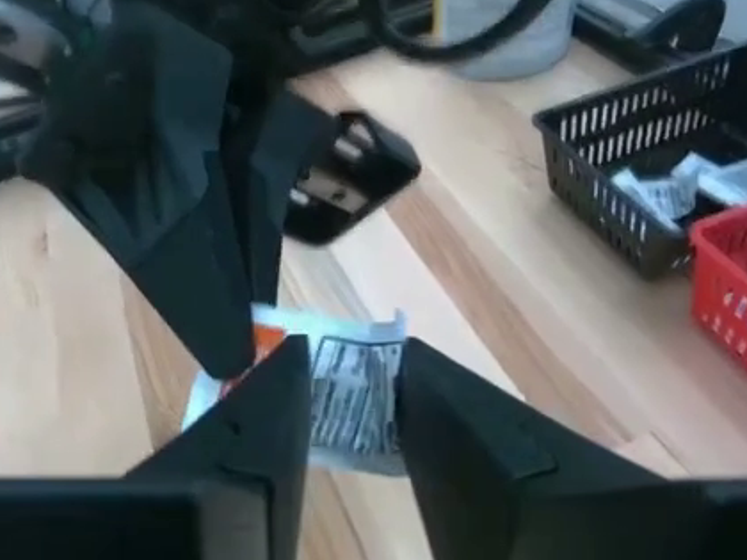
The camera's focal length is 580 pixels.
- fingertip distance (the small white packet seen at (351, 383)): 0.6 centimeters
